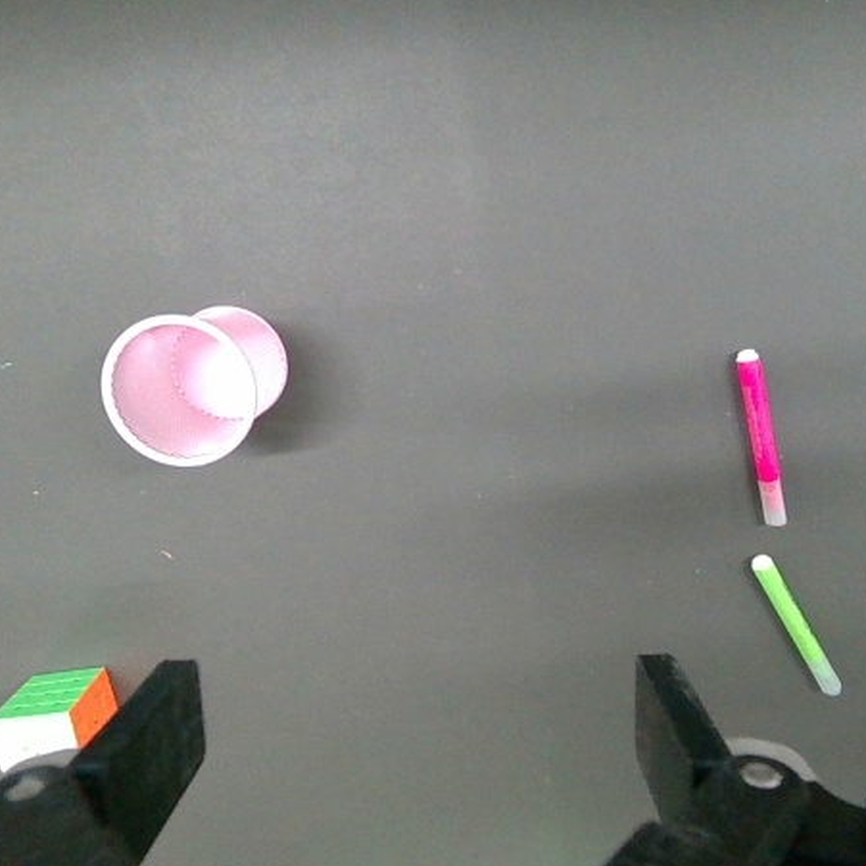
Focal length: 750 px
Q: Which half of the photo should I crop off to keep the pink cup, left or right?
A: right
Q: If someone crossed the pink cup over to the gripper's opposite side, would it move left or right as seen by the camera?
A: right
